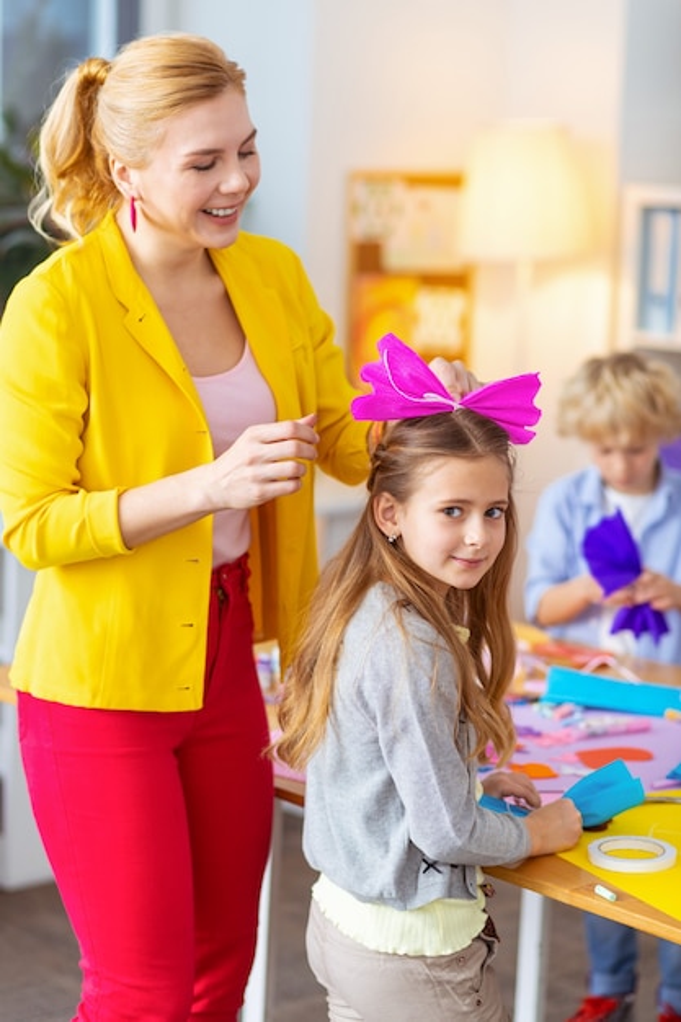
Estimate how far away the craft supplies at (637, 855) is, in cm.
193.9
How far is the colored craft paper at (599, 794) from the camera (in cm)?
207.4
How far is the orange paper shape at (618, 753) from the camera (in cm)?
234.0
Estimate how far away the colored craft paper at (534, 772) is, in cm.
226.5
